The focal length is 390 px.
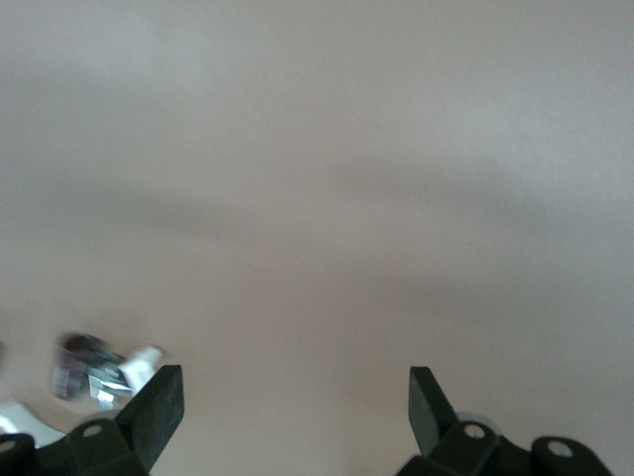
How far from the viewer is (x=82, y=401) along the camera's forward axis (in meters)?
0.411

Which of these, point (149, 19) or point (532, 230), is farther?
point (532, 230)

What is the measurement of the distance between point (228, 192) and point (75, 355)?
218 millimetres

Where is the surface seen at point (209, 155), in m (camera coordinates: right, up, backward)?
(-0.096, 0.075, -0.332)

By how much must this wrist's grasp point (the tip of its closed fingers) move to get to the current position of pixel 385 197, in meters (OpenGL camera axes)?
(0.069, 0.102, -0.181)

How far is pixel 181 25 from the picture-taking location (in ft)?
0.986

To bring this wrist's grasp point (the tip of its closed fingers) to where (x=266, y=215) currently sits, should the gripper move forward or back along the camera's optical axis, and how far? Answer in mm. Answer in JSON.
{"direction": "forward", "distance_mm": 185}

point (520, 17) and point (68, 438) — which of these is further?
point (520, 17)

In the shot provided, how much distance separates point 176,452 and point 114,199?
0.961 ft

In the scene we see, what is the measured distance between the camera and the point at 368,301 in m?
0.377

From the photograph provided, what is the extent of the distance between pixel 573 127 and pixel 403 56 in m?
0.160

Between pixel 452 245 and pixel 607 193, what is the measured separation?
5.76 inches

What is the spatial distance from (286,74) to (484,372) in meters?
0.353

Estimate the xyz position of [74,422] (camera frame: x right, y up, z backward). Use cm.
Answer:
(-27.1, -20.0, -42.1)

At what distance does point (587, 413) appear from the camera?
1.389 feet

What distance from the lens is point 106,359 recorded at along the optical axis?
1.263 feet

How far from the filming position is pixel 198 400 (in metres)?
0.411

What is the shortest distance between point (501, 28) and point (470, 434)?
31.7 cm

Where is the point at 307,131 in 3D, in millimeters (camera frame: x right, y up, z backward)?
(-11, 94, -327)

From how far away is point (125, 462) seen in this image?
85 millimetres

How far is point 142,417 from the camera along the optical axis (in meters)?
0.116

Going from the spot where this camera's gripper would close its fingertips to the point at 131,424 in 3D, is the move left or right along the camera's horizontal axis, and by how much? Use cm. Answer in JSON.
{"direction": "left", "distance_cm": 4.6}

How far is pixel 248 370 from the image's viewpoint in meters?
0.400

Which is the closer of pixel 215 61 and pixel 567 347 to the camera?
pixel 215 61

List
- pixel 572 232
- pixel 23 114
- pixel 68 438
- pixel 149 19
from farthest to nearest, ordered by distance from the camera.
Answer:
pixel 572 232
pixel 23 114
pixel 149 19
pixel 68 438

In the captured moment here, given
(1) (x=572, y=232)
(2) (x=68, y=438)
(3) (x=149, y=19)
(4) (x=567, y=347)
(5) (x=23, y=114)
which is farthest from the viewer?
(4) (x=567, y=347)

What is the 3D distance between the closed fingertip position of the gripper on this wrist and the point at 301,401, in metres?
0.272
